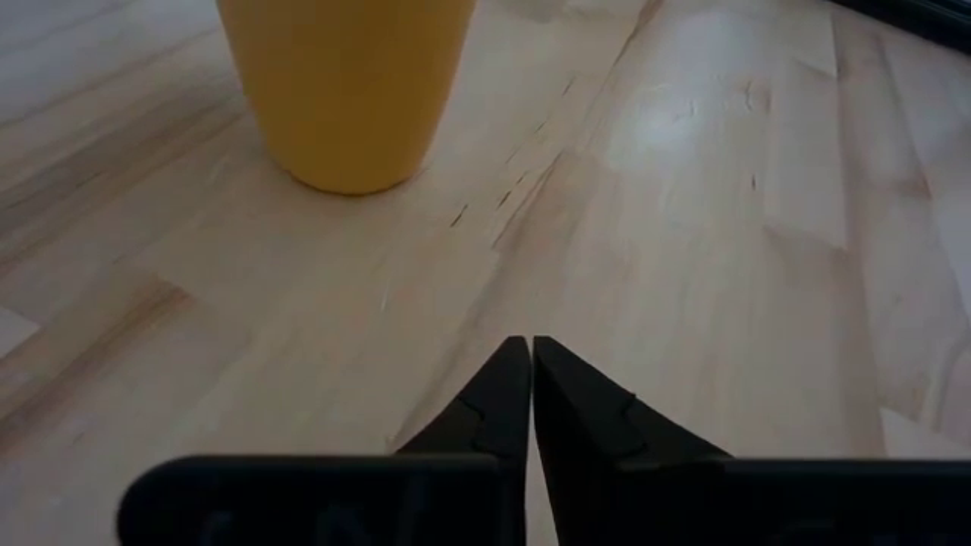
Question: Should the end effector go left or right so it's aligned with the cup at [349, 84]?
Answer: left

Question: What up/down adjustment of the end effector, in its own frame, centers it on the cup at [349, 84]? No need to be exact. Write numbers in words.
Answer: six centimetres up

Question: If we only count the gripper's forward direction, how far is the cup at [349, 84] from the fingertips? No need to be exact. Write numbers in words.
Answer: five centimetres

